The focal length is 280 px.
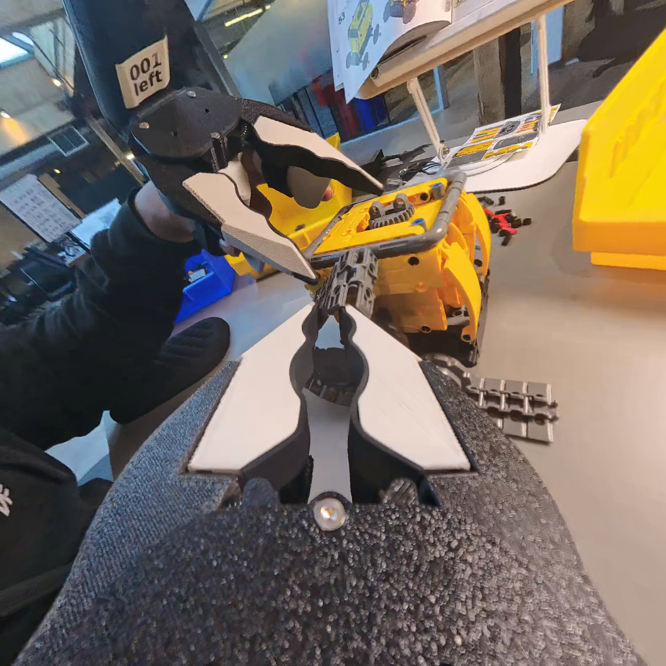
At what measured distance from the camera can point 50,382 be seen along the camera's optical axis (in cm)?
29.8

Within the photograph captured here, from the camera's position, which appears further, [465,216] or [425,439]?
[465,216]

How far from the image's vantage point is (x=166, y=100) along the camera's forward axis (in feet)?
0.62

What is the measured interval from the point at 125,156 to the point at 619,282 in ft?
22.46

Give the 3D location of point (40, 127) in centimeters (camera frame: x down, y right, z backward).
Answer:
(-338.8, -480.9, -459.8)

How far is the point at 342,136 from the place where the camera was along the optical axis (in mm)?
4710

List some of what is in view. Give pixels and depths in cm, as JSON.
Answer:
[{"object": "track", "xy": [351, 277], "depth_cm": 14.3}, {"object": "stand", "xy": [458, 51], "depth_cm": 31.3}]

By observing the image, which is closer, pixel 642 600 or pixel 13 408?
pixel 642 600

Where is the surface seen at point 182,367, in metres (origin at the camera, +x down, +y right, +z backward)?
(0.044, -0.194, -0.361)

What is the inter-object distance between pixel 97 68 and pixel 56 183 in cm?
712.7

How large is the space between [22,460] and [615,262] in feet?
1.59

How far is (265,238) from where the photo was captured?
0.17 metres

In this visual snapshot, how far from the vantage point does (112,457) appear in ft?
1.07

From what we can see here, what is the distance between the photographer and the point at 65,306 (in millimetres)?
292

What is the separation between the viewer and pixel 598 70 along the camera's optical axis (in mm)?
1410

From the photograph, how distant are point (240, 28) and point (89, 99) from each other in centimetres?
291.1

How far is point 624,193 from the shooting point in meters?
0.22

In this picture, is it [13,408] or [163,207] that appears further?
[13,408]
